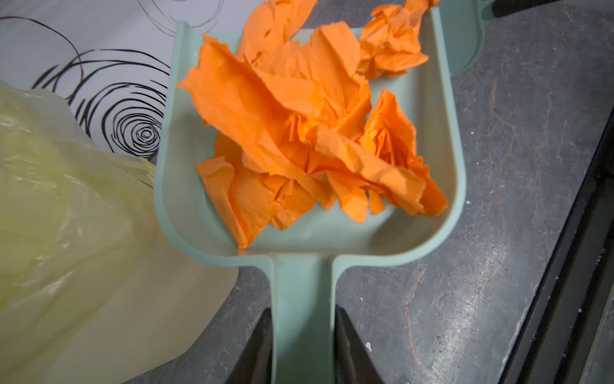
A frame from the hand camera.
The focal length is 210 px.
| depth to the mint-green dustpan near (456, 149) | 9.5 cm |
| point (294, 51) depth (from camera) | 10.5 cm |
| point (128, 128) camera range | 48.5 cm |
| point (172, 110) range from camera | 10.9 cm |
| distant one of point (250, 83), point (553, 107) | point (553, 107) |
